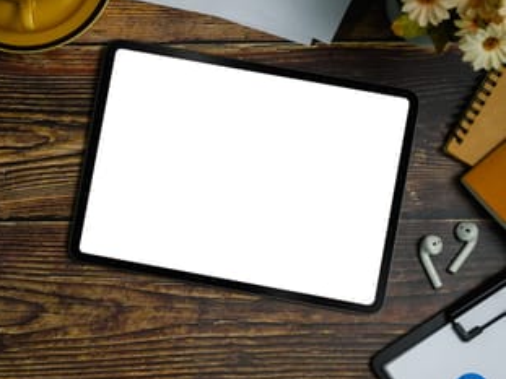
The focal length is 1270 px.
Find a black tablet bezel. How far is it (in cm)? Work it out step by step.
Location: (215, 278)
Edges: (88, 148), (397, 207)
Size in pixels = sqrt((397 - 88)**2 + (207 - 148)**2) = 315 px
Real size ~ 24.7 cm
Depth = focal length * real size / size in pixels = 1270 * 24.7 / 315 = 99.6 cm
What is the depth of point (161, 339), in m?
1.003
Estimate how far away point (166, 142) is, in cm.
98.9
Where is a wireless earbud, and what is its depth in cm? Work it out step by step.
Location: (427, 254)
Edges: (428, 235), (435, 288)
Size in pixels = sqrt((435 - 428)**2 + (288 - 235)**2) = 53 px
Real size ~ 4.2 cm
Depth = focal length * real size / size in pixels = 1270 * 4.2 / 53 = 100.6 cm
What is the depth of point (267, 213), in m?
0.985
